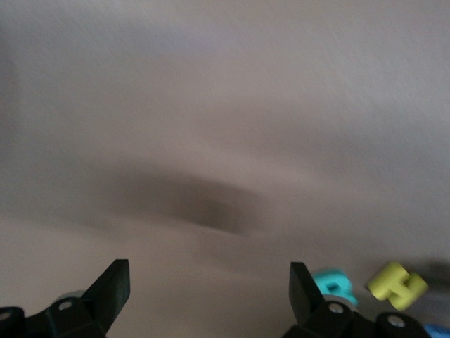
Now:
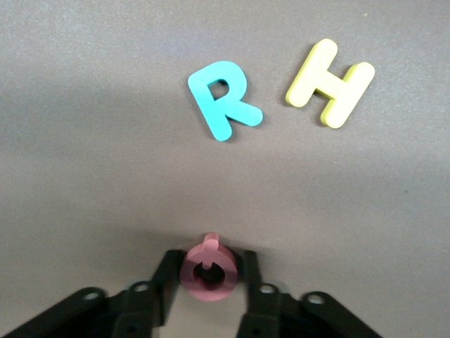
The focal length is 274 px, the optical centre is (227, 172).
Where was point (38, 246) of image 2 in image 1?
out of view
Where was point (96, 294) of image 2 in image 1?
on the gripper
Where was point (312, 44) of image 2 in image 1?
[390, 264]
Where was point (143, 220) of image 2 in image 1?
out of view
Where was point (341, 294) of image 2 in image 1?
out of view
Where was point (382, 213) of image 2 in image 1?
out of view
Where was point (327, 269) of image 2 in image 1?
out of view
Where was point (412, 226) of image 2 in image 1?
out of view
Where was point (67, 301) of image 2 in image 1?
on the gripper
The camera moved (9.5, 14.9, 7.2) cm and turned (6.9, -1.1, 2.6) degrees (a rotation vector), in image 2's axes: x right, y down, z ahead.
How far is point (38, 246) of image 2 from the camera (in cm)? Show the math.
Same point in image 1: out of view, so can't triangulate
Depth ≈ 15.3 cm
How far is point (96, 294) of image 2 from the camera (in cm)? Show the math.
Same point in image 1: it moves with the camera, so can't triangulate
Depth ≈ 10.9 cm
